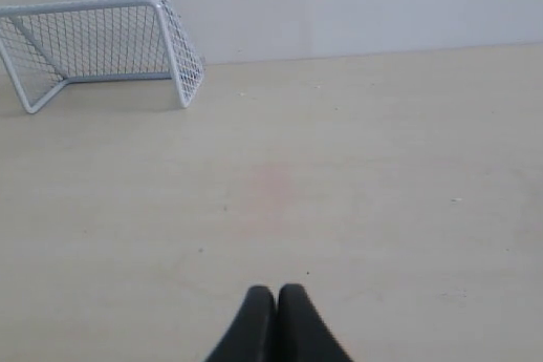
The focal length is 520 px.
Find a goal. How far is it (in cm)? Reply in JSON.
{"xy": [94, 48], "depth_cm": 65.0}
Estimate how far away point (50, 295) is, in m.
0.375
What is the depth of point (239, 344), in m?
0.088
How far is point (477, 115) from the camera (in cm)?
49.8
